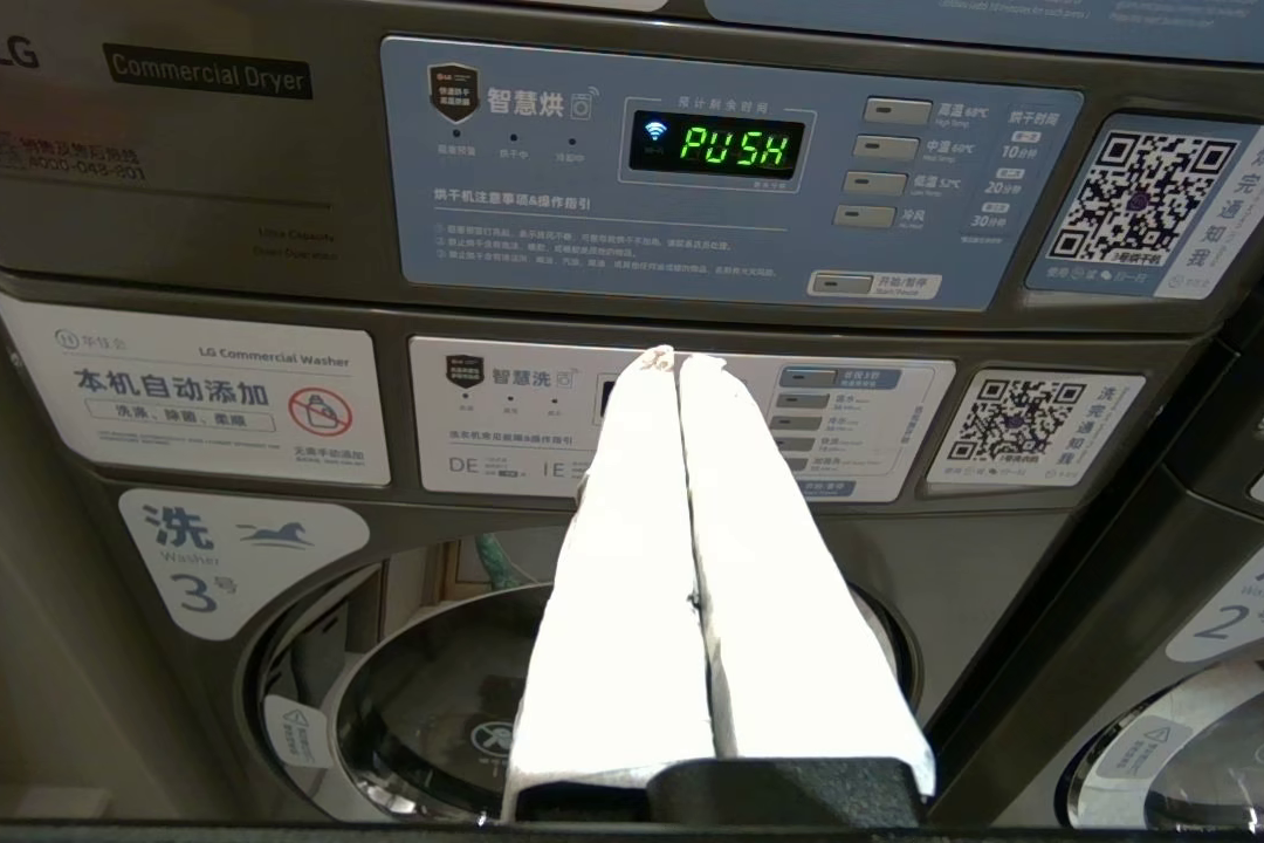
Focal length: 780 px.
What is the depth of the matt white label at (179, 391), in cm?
41.3
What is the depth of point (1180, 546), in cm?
54.3
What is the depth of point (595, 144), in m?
0.313
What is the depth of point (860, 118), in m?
0.310
